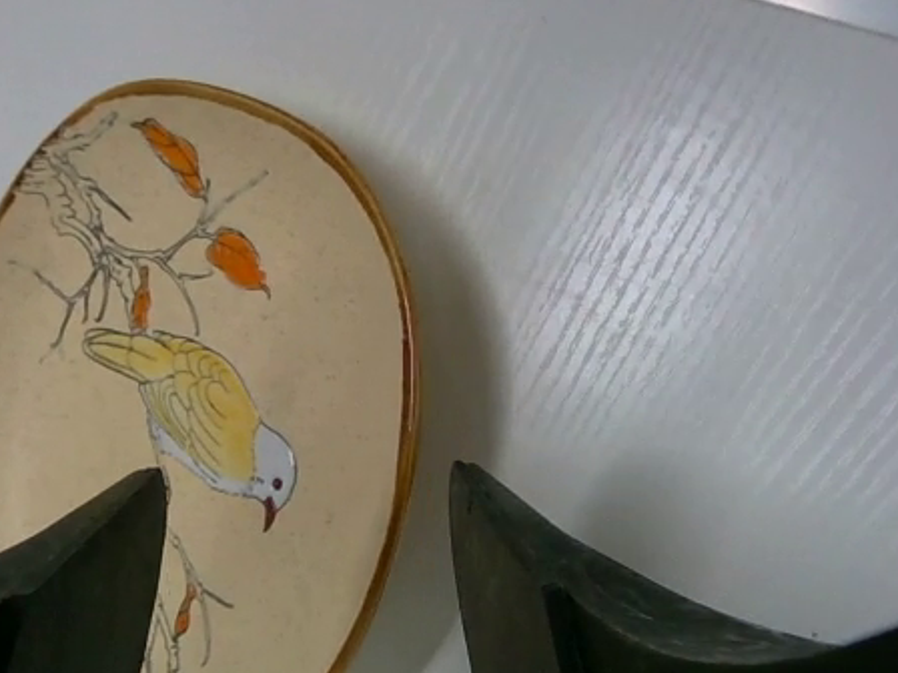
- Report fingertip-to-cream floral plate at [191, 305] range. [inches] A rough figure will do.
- approximately 4 inches
